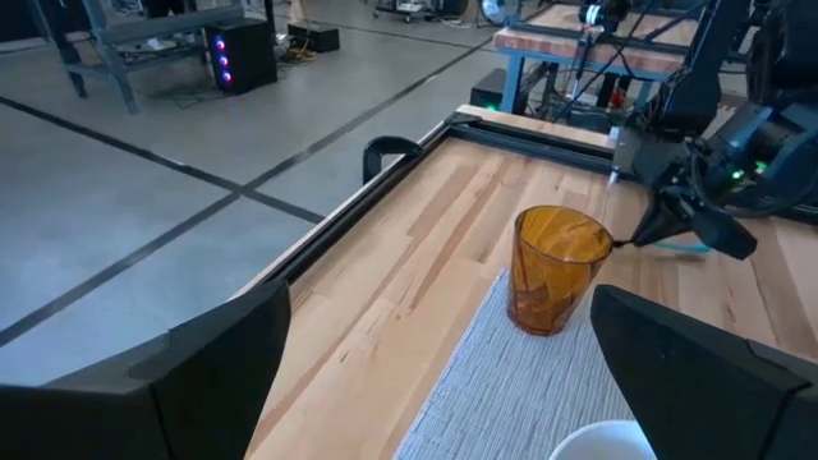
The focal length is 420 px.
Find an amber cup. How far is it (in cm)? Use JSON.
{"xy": [564, 242], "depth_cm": 44.2}
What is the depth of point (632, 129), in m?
0.828
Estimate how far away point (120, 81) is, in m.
2.962
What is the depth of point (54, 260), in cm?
178.7
